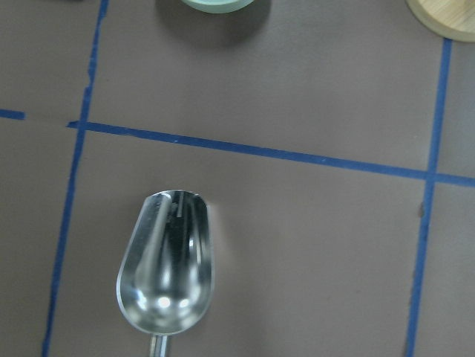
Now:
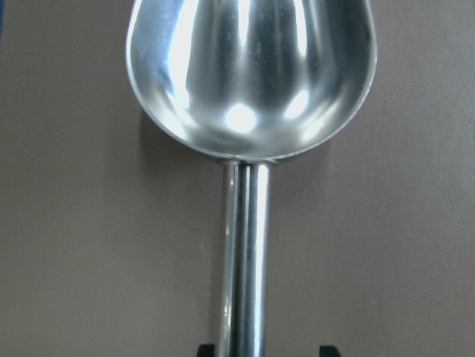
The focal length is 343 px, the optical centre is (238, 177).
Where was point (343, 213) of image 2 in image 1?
[212, 341]
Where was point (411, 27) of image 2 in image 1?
[247, 257]
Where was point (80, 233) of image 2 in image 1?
[93, 341]
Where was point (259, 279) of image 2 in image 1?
out of view
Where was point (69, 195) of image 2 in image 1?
[89, 323]
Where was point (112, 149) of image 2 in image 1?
[110, 304]
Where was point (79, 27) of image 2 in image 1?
[99, 247]
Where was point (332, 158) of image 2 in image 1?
[208, 315]
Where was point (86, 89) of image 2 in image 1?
[100, 276]
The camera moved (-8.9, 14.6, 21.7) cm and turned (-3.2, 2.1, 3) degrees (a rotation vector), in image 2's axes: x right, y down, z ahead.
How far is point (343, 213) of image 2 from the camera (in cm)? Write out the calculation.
In image 1: (212, 341)
Lens distortion: small
Without the rotation = (212, 341) rotated by (3.2, -2.1, -3) degrees = (208, 320)
Disparity in x = 208 - 343 = -135 px
Pixels from centre = 208 - 238 = -30 px
Depth = (focal length · move right - pixels from centre · move ahead) / disparity = (343 · (-8.9) - (-30) · 21.7) / (-135) = (-3052.7 - (-651)) / (-135) = -2401.7 / (-135) = 17.8 cm
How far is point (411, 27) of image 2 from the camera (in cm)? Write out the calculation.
In image 1: (247, 257)
Lens distortion: small
Without the rotation = (247, 257) rotated by (3.2, -2.1, -3) degrees = (238, 237)
Disparity in y = 237 - 27 = 210 px
Pixels from centre = 237 - 177 = 60 px
Depth = (focal length · move down - pixels from centre · move ahead) / disparity = (343 · 14.6 - 60 · 21.7) / 210 = (5007.8 - 1302) / 210 = 3705.8 / 210 = 17.6 cm
